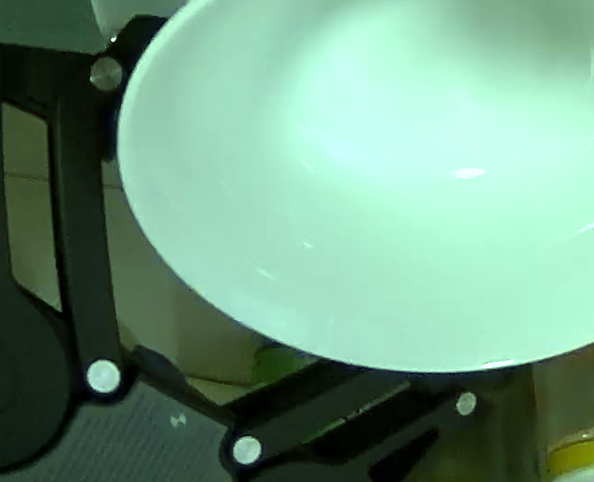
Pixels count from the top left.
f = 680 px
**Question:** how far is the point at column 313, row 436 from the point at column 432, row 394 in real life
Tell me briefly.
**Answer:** Somewhere around 3.6 cm.

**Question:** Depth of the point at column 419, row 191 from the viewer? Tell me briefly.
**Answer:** 15.8 cm.

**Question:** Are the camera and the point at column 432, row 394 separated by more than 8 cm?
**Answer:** yes

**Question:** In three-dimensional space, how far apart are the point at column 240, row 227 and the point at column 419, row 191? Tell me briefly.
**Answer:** Best guess: 4.4 cm.

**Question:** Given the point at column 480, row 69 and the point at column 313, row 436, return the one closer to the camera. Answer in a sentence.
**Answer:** The point at column 480, row 69 is closer to the camera.

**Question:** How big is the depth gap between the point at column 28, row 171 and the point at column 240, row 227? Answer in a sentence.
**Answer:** I'd say 16.0 cm.

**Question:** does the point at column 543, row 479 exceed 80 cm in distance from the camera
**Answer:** no

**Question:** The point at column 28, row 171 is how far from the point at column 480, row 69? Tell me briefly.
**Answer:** Approximately 23.4 cm.

